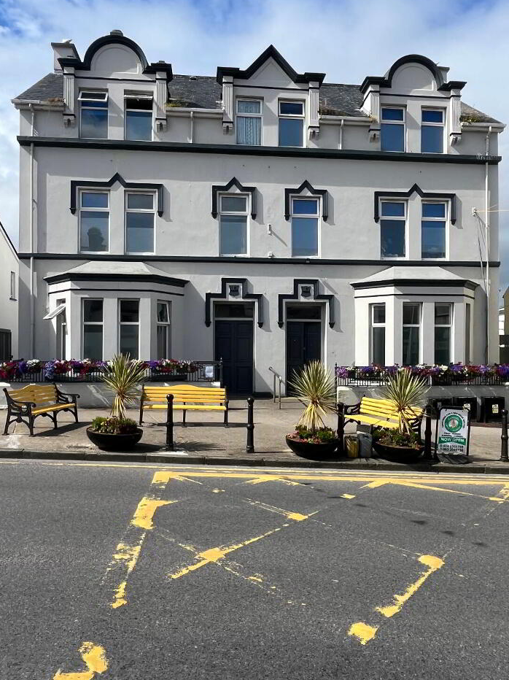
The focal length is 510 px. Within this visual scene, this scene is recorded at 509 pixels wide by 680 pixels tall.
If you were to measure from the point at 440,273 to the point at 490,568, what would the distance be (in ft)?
49.7

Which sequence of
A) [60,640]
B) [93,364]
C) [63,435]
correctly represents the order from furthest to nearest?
[93,364] → [63,435] → [60,640]

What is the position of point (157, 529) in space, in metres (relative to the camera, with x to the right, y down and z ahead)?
(-1.08, 2.11, 5.64)

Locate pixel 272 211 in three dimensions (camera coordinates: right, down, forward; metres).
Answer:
(0.67, -4.75, 18.90)

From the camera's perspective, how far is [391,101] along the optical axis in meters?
19.5

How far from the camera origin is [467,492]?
764 cm

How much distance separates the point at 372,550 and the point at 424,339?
44.1 feet

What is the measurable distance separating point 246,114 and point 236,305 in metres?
7.01

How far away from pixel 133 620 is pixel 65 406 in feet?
32.4

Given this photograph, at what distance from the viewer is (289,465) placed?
30.0 ft

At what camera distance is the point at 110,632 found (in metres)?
3.54

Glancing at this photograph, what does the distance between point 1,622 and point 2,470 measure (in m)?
5.15

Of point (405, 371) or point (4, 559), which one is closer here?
point (4, 559)

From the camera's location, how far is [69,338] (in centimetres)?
1704

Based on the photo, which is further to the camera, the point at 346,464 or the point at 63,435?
the point at 63,435

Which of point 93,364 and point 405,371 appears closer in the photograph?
point 405,371

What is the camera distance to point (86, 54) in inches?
730

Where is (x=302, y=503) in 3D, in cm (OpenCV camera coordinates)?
(65, 220, 674)

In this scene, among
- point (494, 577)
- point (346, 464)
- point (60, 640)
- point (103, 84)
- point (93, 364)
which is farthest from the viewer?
point (103, 84)

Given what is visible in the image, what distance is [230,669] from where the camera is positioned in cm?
315

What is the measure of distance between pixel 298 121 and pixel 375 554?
1762 cm

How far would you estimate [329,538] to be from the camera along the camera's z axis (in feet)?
17.8

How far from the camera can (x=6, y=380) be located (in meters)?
15.7
